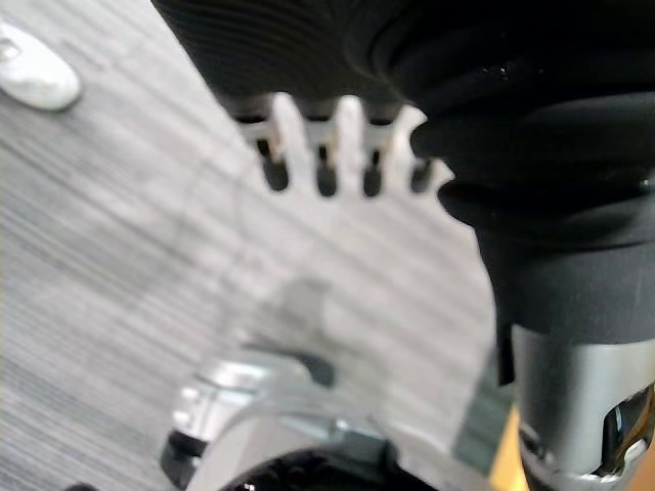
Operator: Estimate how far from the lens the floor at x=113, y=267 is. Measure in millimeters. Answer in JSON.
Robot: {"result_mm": 499}
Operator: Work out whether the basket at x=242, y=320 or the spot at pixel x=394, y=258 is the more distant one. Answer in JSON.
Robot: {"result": null}
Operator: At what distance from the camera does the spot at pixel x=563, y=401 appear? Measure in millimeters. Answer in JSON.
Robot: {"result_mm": 72}
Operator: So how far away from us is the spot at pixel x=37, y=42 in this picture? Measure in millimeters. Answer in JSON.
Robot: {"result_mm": 530}
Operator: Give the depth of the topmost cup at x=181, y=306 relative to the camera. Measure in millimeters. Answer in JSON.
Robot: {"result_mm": null}
